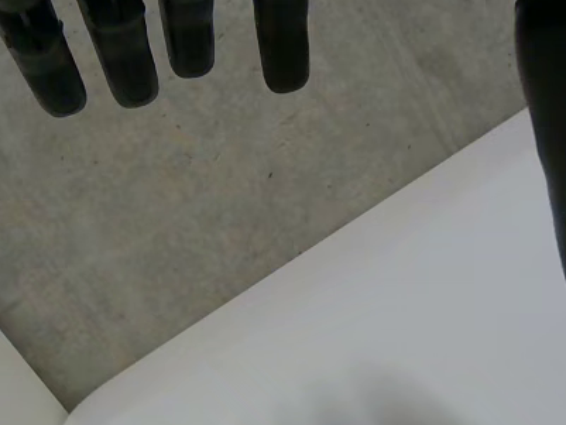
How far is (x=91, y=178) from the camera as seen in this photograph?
2.075ft

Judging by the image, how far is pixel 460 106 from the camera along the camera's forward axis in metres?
0.676

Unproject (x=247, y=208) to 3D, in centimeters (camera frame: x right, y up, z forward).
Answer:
(-4.1, 0.4, 65.8)

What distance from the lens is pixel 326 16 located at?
2.118 feet

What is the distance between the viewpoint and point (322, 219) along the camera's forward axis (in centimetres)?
67.0

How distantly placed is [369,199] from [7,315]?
0.444 m

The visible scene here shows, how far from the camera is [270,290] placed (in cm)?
60.8

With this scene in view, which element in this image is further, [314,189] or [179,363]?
[314,189]

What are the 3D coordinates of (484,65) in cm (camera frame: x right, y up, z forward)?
(24.4, 17.7, 67.5)

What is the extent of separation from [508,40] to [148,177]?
459 millimetres

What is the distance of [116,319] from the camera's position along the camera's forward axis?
0.652 m

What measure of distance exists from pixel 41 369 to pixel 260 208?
0.320m

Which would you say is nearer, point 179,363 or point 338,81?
point 179,363

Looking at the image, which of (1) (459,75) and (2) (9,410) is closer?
(2) (9,410)

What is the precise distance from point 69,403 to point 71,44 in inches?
16.15

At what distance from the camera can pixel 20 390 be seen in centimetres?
58.1

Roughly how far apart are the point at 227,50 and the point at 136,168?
16.9 centimetres

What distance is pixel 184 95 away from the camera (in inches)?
25.01

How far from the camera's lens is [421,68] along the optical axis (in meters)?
0.666

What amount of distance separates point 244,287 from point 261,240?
0.197ft

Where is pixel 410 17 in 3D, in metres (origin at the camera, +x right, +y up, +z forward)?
(0.148, 0.226, 0.657)
